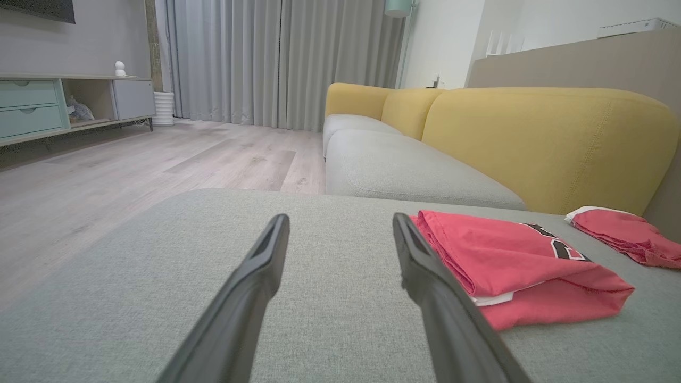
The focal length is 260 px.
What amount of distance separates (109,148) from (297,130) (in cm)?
216.2

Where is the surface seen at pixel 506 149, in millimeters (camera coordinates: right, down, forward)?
(596, -192, 919)

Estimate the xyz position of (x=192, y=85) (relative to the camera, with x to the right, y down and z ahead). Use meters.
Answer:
(-1.906, -1.519, 3.287)

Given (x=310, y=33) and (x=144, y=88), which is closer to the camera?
(x=144, y=88)

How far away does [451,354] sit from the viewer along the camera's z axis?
0.207ft

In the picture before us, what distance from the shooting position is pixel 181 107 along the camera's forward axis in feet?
11.031

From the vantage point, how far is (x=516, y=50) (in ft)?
5.355

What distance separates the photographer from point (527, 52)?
123.3 centimetres

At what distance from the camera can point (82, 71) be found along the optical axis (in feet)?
6.329

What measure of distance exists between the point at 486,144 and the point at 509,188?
24.1cm

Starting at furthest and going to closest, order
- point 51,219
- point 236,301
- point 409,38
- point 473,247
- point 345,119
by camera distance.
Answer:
point 409,38 → point 345,119 → point 51,219 → point 473,247 → point 236,301

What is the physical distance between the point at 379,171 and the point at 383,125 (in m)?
1.463

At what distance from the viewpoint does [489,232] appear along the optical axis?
305 millimetres

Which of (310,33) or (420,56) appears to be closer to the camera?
(420,56)

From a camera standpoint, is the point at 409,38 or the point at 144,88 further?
the point at 409,38

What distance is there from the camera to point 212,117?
11.358ft

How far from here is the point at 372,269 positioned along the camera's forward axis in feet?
0.955

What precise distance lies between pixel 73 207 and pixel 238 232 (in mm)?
1262

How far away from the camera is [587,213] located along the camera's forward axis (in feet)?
1.552

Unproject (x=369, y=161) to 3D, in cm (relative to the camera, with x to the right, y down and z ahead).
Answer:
(9.8, -13.8, 87.3)

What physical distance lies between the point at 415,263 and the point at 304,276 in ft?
0.662

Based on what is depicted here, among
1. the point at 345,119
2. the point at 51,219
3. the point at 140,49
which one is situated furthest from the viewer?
the point at 140,49

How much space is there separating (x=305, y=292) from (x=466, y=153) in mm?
1146
